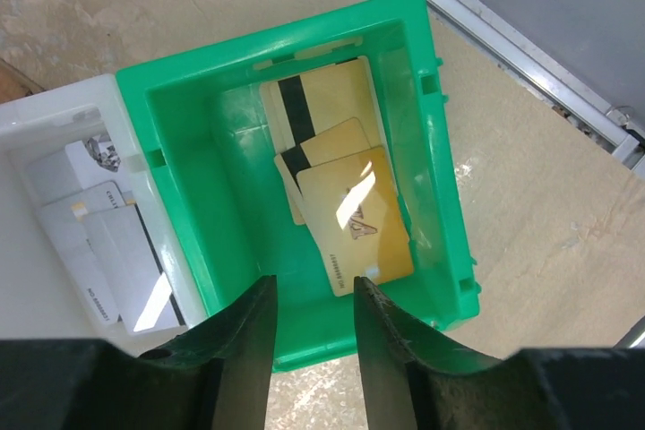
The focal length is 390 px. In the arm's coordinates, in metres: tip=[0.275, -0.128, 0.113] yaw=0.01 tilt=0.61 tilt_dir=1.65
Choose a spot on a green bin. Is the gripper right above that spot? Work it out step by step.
Green bin: pixel (317, 42)
Where the gripper would land: (324, 232)
Error right in the picture ≈ 0.000 m
Error up in the picture ≈ 0.092 m
Picture right, in the arm's axes = (cos(yaw), sin(yaw)) = (cos(0.01), sin(0.01)) = (1.000, 0.010)
Picture up, in the arm's axes = (-sin(yaw), cos(yaw)) = (-0.010, 1.000)
Move = error right × picture right + error up × picture up = 0.000 × (1.000, 0.010) + 0.092 × (-0.010, 1.000) = (-0.001, 0.092) m
Goal = tip + move = (0.275, -0.128) + (-0.001, 0.092) = (0.274, -0.036) m
Distance to move = √((-0.001)² + 0.092²) = 0.092 m
Lined up (within 0.02 m)? 0.092 ≥ 0.02, so no
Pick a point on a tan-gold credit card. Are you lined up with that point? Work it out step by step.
Tan-gold credit card: pixel (348, 203)
Where the gripper would land: (324, 232)
Error right in the picture ≈ 0.014 m
Error up in the picture ≈ 0.018 m
Picture right, in the arm's axes = (cos(yaw), sin(yaw)) = (cos(0.01), sin(0.01)) = (1.000, 0.010)
Picture up, in the arm's axes = (-sin(yaw), cos(yaw)) = (-0.010, 1.000)
Move = error right × picture right + error up × picture up = 0.014 × (1.000, 0.010) + 0.018 × (-0.010, 1.000) = (0.014, 0.018) m
Goal = tip + move = (0.275, -0.128) + (0.014, 0.018) = (0.289, -0.110) m
Distance to move = √(0.014² + 0.018²) = 0.023 m
Lined up (within 0.02 m)? 0.023 ≥ 0.02, so no
